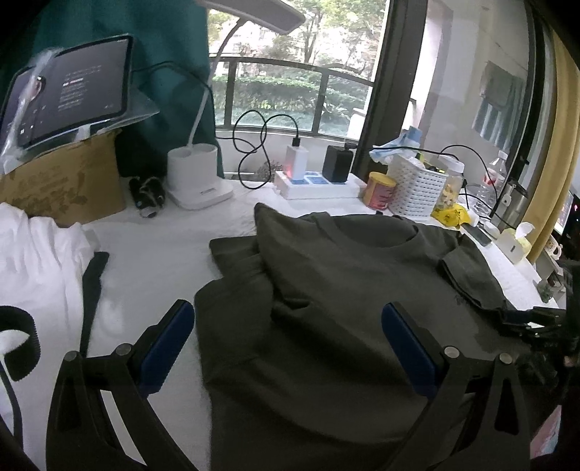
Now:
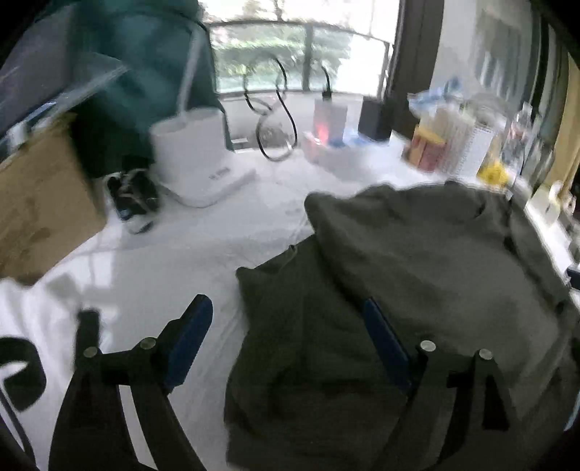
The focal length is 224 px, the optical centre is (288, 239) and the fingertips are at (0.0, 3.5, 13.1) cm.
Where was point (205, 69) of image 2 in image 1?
[209, 117]
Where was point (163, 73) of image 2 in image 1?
[181, 114]
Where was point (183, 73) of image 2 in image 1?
[195, 117]
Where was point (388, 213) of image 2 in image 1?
[319, 231]
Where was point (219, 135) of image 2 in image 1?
[213, 165]
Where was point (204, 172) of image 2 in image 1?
[198, 188]
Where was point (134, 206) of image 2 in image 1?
[147, 200]
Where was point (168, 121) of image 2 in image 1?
[179, 149]
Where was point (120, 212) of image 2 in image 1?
[136, 203]
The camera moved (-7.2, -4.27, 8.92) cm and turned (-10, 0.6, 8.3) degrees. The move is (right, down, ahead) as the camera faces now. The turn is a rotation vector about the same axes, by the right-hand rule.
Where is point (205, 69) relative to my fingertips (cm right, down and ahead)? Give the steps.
Same point in image 1: (209, 117)
Lens distortion: too large to triangulate
Estimated depth ~ 17.3 cm
Right of the camera ~ -8.8 cm
Down from the camera ~ -18.1 cm
From the fingertips = (right, down, depth) - fingertips = (-8.8, -18.1, 17.3) - (0.0, 3.5, 13.1) = (-8.8, -21.6, 4.2) cm
Between the fingers? no
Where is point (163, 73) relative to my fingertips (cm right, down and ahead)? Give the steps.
Same point in image 1: (181, 114)
Lens distortion: significant, but it mostly cancels in the depth
With the camera's turn undone = (181, 114) rotated by (10, -0.6, -8.3) degrees = (143, 76)
Parallax in x = 143 - 163 = -20 px
Pixels from centre = 143 - 288 = -145 px
Depth = (focal length * move right - pixels from centre * move ahead) / parallax = (224 * (-7.2) - (-145) * 8.92) / (-20) = (-1612.8 - (-1293.4)) / (-20) = -319.4 / (-20) = 16.0 cm
Right of the camera ~ -13.5 cm
Down from the camera ~ -17.9 cm
From the fingertips = (right, down, depth) - fingertips = (-13.5, -17.9, 16.0) - (0.0, 3.5, 13.1) = (-13.5, -21.4, 2.9) cm
Between the fingers? no
